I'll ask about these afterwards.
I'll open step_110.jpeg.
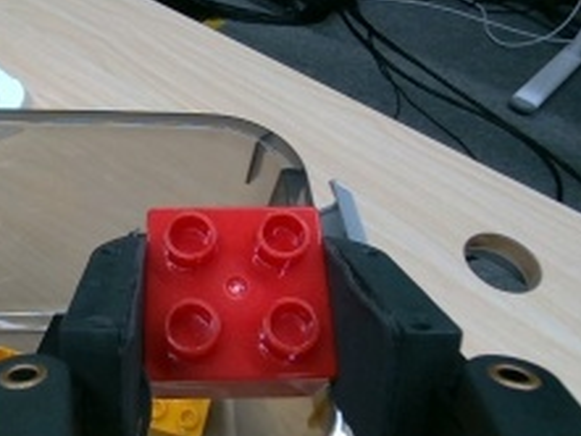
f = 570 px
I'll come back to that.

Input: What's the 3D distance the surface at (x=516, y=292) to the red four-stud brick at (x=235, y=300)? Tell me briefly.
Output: About 33.7 cm, straight-line.
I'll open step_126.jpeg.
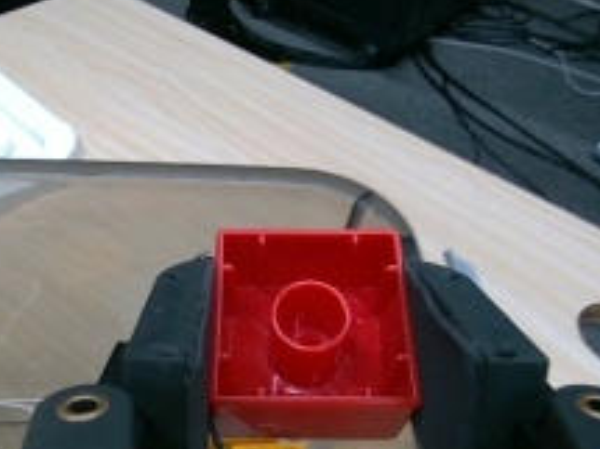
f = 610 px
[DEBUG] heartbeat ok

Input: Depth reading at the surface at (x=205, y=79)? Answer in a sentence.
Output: That's 50.0 cm.
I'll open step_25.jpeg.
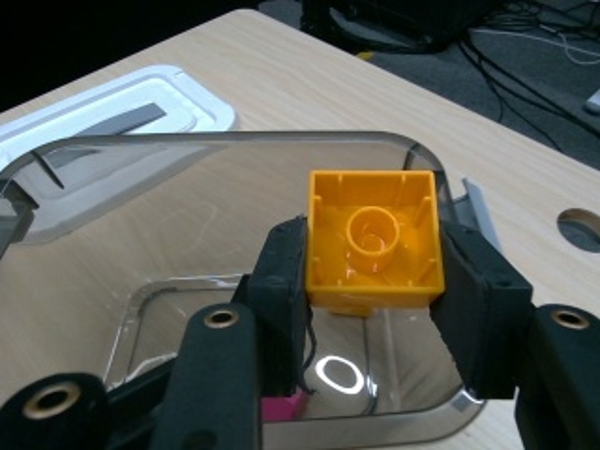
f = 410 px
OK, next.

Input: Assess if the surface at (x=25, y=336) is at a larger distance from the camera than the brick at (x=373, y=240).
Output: Yes
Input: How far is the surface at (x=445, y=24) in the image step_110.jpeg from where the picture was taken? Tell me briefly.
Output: Estimated at 197.0 cm.
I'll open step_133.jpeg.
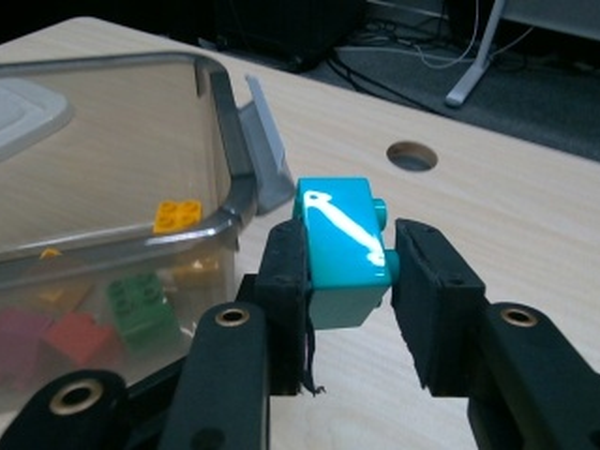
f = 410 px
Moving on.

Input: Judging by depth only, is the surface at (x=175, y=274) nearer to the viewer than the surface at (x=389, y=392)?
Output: Yes
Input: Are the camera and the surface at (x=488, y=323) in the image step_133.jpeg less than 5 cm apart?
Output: No
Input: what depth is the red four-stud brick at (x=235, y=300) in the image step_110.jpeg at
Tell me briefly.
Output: Roughly 9.8 cm.
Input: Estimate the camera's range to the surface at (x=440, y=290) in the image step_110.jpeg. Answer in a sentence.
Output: The depth is 37.7 cm.
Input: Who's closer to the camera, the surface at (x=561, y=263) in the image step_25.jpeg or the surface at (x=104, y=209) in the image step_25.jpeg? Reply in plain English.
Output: The surface at (x=104, y=209) in the image step_25.jpeg, by the look of it.
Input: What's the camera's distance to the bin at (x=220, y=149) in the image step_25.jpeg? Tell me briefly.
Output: Somewhere near 24.6 cm.
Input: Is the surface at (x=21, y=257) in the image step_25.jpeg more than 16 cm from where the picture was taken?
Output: Yes
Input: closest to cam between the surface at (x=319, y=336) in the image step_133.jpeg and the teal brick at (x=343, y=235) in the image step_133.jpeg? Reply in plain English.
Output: The teal brick at (x=343, y=235) in the image step_133.jpeg, it seems.
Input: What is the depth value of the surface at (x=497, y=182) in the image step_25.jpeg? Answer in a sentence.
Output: It's 38.2 cm away.
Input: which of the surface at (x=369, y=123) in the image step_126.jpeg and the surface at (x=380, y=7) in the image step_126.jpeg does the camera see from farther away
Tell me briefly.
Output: the surface at (x=380, y=7) in the image step_126.jpeg
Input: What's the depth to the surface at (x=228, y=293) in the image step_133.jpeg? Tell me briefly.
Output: Close to 20.7 cm.
